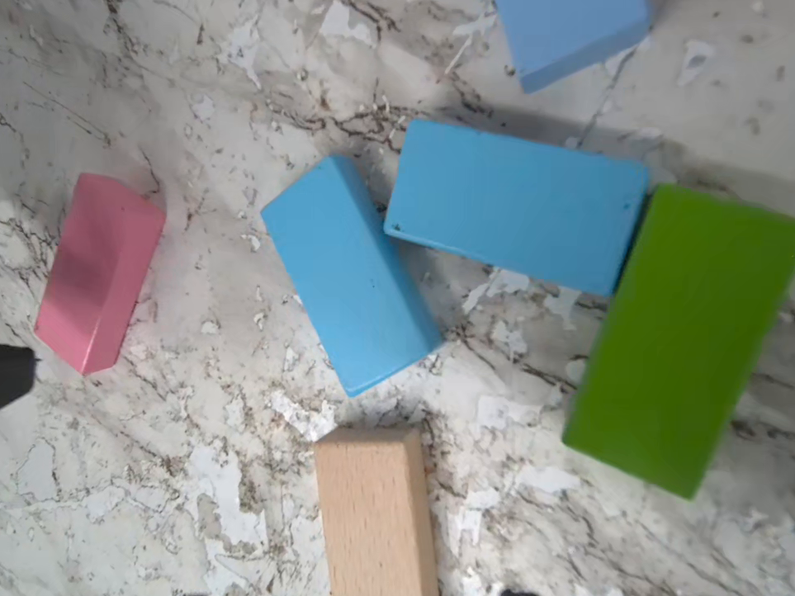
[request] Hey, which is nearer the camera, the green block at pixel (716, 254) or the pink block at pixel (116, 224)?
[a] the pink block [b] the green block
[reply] b
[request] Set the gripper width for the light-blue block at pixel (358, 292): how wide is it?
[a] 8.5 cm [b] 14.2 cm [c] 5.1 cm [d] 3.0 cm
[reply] d
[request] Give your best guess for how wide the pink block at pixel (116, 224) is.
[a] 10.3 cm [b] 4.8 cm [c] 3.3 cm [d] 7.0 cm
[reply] c
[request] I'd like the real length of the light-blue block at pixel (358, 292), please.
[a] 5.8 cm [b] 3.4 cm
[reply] a
